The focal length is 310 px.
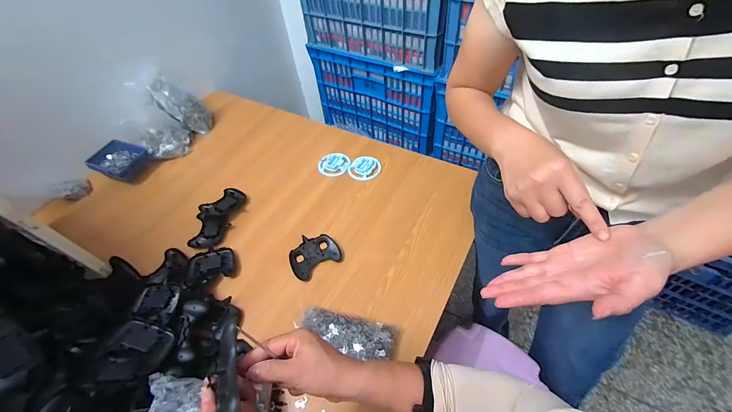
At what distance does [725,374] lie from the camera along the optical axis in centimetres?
122.1

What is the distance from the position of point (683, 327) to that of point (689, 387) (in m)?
0.241

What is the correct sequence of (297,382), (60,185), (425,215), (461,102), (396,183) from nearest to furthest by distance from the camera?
(297,382)
(461,102)
(425,215)
(396,183)
(60,185)

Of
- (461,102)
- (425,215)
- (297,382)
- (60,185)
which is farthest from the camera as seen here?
(60,185)

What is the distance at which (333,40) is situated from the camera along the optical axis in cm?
135.0

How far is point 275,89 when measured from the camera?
2.068m

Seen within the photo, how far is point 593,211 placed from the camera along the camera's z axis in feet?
1.128

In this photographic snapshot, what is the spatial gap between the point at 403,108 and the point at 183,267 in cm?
105.4

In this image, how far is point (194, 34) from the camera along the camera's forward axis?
5.224 feet

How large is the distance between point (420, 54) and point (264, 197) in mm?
765

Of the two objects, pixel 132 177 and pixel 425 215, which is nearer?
pixel 425 215

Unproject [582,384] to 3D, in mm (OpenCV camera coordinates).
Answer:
(555, 456, 786)

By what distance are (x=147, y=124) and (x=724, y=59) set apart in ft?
5.175

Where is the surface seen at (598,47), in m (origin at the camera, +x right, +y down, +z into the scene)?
(0.267, -0.183, 0.354)

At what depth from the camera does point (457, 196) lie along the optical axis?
869mm

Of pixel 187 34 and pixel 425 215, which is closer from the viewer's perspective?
pixel 425 215

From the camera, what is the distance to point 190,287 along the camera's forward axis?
804 millimetres

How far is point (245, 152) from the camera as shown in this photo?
3.827 feet

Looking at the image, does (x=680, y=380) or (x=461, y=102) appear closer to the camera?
(x=461, y=102)

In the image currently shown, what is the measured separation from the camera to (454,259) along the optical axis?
762mm

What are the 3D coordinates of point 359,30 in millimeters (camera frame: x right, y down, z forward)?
(-26, -698, 1221)

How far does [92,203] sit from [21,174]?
21.6cm

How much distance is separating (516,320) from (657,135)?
1293 mm
